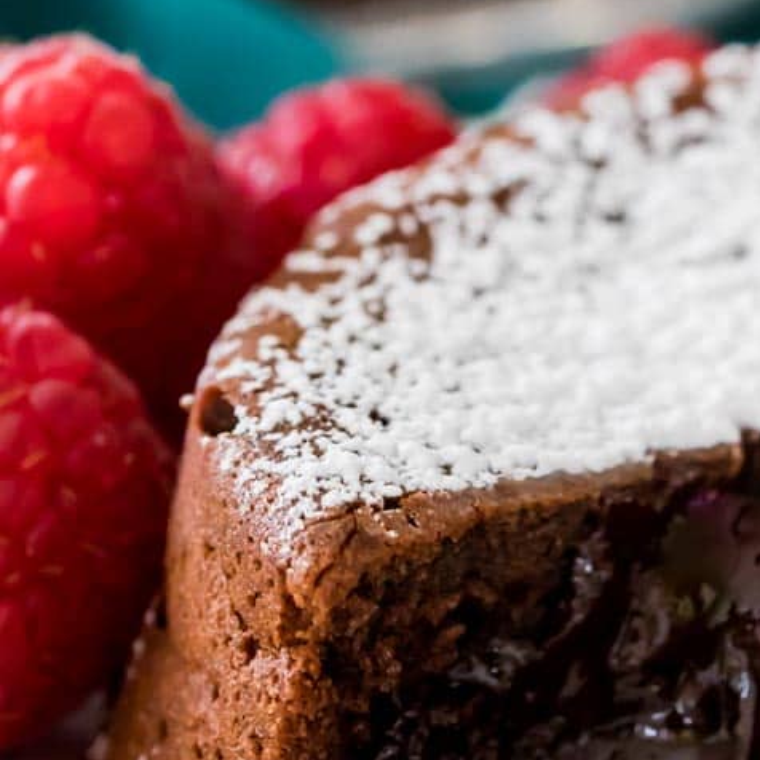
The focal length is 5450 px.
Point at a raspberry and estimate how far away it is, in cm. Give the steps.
Position in the image: (328, 150)
Edge pixels: (243, 193), (431, 98)
Span in pixels = √((431 − 243)² + (193 − 98)²) = 211 px
Actual span ≈ 1.1 cm
Distance = focal length × actual span ÷ span in pixels = 5450 × 1.1 ÷ 211 = 28.4 cm
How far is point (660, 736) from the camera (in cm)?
27.0
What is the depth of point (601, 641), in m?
0.271
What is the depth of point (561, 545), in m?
0.269
